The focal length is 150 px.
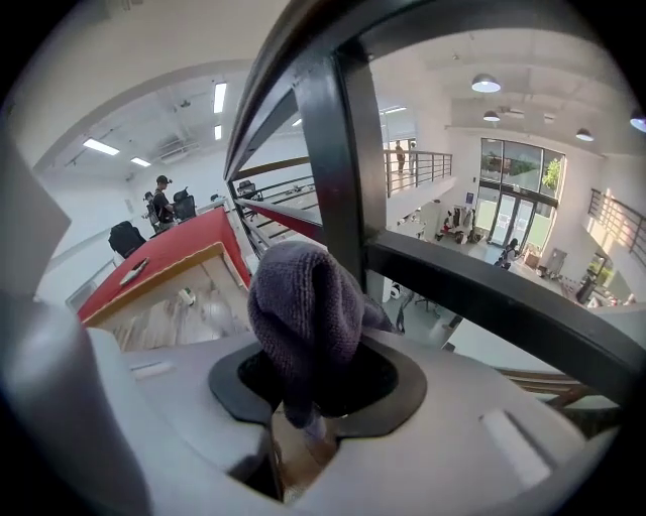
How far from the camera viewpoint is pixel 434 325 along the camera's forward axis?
278.9cm

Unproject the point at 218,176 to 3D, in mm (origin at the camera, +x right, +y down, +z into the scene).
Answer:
(-4232, -3168, 5152)

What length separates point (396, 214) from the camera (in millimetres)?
2539

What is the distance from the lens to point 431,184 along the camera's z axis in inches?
128.98

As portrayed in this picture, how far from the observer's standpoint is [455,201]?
15.452ft

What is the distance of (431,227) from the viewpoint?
575.4 cm

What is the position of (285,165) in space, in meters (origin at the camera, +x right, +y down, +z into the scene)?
(-0.379, -0.901, 1.406)

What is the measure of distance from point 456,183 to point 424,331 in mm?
5477

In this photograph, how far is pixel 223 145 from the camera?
4723 mm

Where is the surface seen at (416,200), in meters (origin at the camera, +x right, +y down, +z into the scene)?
(1.990, -1.158, 2.862)

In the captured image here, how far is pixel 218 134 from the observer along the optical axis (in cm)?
351.3

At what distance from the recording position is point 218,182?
5.236m

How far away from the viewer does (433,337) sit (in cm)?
259.5
